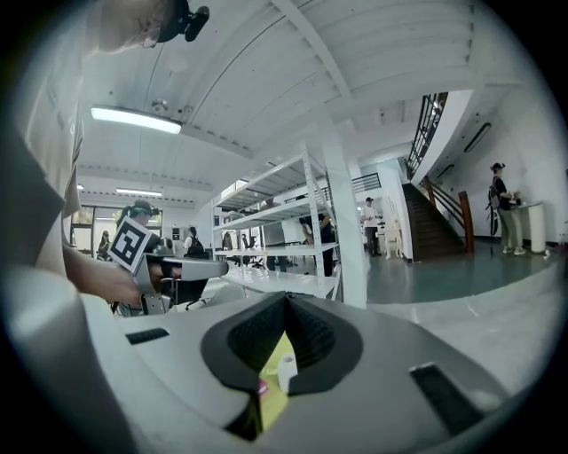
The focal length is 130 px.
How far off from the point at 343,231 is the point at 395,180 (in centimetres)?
259.4

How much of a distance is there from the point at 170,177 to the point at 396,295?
5.041m

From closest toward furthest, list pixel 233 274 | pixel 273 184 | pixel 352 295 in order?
pixel 352 295 < pixel 273 184 < pixel 233 274

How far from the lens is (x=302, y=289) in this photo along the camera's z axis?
1.250m

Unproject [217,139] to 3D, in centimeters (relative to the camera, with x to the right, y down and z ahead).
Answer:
(-113.6, -143.2, 193.2)

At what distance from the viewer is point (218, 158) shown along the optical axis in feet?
8.252

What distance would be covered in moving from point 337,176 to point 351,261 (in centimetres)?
92.3

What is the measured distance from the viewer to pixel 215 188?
3655 mm

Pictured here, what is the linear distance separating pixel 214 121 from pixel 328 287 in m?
2.671

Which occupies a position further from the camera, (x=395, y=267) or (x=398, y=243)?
(x=398, y=243)

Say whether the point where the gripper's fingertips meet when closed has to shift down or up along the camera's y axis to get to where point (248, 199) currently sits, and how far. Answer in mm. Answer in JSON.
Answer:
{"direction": "up", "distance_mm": 448}

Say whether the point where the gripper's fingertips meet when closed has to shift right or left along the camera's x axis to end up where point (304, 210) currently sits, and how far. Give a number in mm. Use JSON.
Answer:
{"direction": "right", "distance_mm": 242}

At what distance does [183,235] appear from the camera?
13.137ft

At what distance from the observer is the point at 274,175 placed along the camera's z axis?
1.473 meters

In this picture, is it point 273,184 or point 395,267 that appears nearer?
point 273,184

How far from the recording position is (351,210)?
4.254ft

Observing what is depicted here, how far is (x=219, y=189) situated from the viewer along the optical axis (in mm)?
3498

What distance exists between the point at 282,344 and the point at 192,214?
582.1 cm

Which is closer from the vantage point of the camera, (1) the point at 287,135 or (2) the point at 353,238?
(2) the point at 353,238

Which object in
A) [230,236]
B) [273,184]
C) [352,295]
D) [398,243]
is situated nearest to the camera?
[352,295]

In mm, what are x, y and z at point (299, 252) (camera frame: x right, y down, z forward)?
(131, 252, 1137)

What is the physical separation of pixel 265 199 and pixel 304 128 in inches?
50.77

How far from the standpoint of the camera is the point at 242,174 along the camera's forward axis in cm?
278.9

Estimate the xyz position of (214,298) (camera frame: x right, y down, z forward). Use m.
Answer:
(-0.604, 0.650, 0.989)

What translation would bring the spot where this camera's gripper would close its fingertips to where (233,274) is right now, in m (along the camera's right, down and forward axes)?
(-0.807, 0.774, 1.898)

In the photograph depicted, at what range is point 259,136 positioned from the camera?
6.983 ft

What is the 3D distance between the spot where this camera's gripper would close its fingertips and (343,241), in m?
1.374
